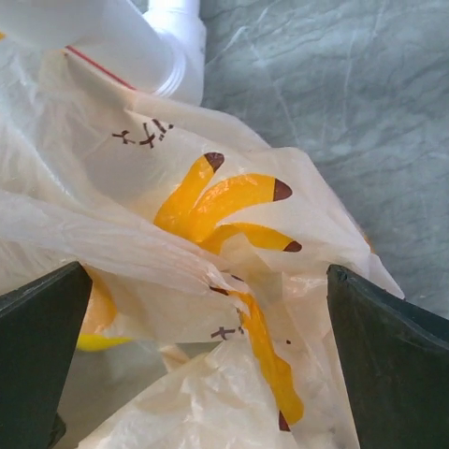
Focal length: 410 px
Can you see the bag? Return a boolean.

true

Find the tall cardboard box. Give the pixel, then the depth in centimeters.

The camera can't see the tall cardboard box from here.

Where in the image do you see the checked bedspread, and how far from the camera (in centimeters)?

I don't see a checked bedspread.

